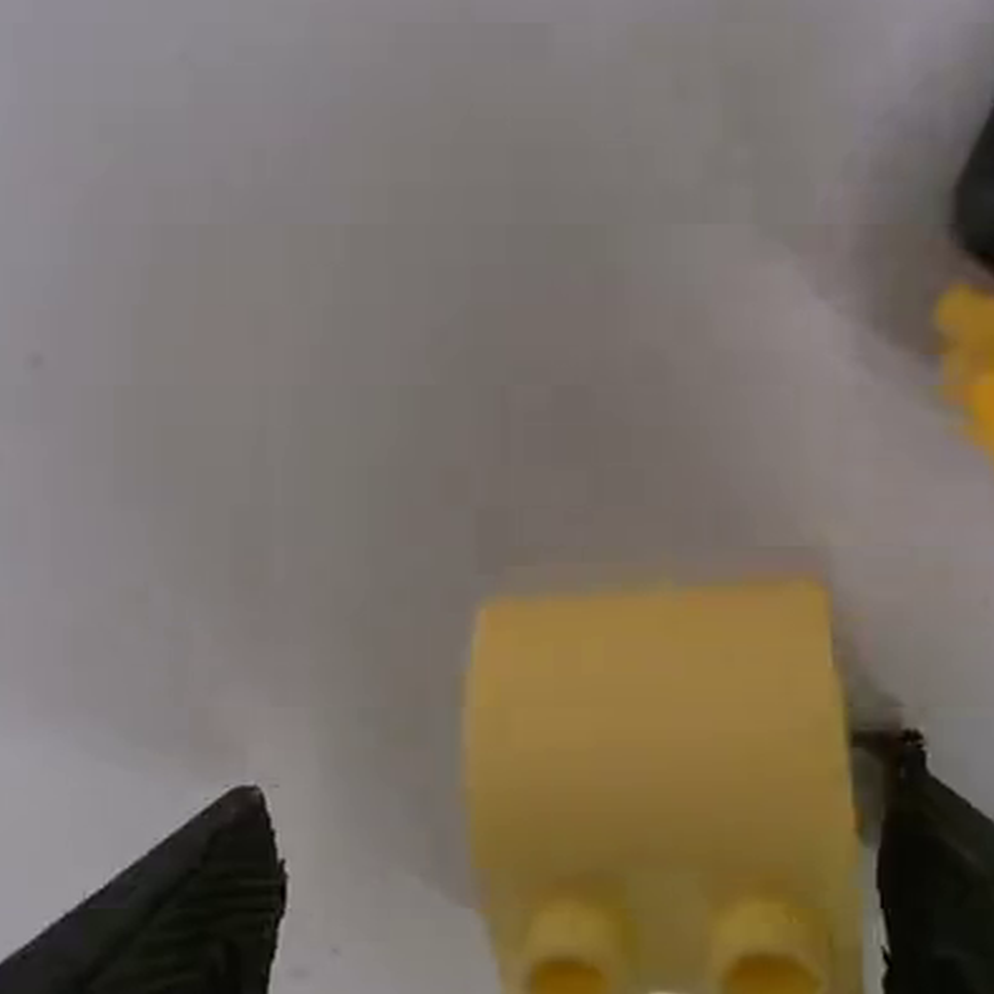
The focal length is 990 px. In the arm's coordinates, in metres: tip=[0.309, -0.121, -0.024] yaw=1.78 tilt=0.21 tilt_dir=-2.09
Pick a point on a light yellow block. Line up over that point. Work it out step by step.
Light yellow block: pixel (658, 731)
Going straight down, the gripper lands at: (577, 831)
Error right in the picture ≈ 0.009 m
Error up in the picture ≈ 0.022 m
Picture right, in the arm's axes = (cos(yaw), sin(yaw)) = (cos(1.78), sin(1.78)) = (-0.208, 0.978)
Picture up, in the arm's axes = (-sin(yaw), cos(yaw)) = (-0.978, -0.208)
Move = error right × picture right + error up × picture up = 0.009 × (-0.208, 0.978) + 0.022 × (-0.978, -0.208) = (-0.023, 0.004) m
Target = tip + move = (0.309, -0.121) + (-0.023, 0.004) = (0.286, -0.117) m
Length of the move = √((-0.023)² + 0.004²) = 0.023 m
Already lined up (within 0.02 m)? 0.023 ≥ 0.02, so no
